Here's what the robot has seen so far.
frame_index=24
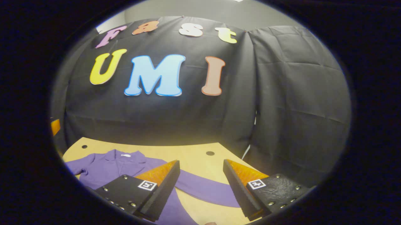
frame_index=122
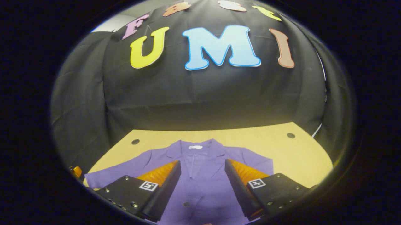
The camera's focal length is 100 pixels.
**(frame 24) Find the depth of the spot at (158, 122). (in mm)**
546

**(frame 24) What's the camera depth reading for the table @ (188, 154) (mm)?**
509

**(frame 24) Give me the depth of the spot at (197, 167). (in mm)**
396

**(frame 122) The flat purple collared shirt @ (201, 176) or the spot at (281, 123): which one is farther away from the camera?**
spot at (281, 123)

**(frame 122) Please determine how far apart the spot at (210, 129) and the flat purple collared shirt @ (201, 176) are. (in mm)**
289

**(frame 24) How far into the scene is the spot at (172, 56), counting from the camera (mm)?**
528

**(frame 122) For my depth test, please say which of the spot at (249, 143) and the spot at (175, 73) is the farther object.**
spot at (175, 73)

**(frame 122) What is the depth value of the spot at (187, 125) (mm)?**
503

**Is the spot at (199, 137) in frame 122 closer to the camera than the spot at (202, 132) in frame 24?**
yes

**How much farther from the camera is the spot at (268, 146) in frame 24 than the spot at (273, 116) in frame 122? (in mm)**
131

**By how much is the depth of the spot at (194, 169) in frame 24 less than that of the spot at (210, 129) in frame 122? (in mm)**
118

